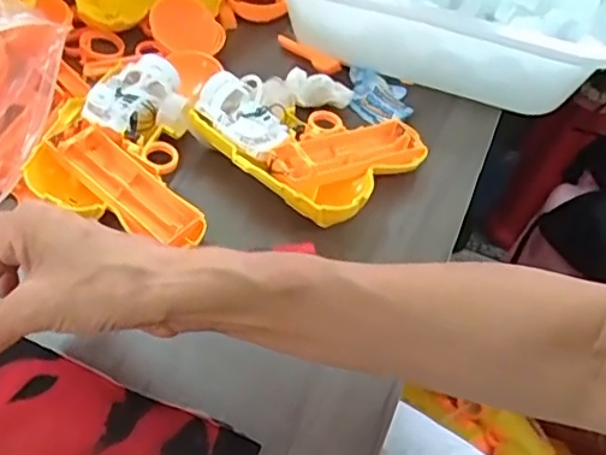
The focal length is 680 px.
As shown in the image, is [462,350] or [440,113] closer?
[462,350]

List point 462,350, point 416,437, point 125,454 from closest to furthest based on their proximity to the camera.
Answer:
1. point 462,350
2. point 125,454
3. point 416,437

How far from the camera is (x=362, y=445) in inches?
14.29

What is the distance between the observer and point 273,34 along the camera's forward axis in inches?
22.60

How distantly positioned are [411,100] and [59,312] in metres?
0.343

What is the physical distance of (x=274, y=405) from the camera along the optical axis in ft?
1.200

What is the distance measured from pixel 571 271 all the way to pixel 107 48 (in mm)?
583

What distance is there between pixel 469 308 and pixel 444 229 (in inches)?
6.55

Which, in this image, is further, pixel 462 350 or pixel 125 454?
pixel 125 454

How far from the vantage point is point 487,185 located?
120.5 cm

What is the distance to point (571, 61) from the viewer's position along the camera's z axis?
0.459 meters

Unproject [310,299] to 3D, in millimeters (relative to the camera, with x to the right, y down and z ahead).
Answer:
(4, 32, 307)

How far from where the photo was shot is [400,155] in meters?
0.477

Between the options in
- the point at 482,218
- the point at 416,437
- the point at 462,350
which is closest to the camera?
the point at 462,350

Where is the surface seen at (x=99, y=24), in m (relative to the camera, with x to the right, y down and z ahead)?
(-0.166, -0.165, 0.556)

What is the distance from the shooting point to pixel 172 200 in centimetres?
44.0

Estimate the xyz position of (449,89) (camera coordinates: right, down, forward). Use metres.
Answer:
(0.117, -0.110, 0.543)

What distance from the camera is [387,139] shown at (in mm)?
496

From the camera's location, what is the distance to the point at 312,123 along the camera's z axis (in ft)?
1.568

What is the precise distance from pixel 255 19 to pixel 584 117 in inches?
25.39

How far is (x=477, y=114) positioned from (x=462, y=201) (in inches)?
3.77

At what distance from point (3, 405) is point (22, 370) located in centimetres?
2.1

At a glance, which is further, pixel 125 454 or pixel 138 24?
pixel 138 24
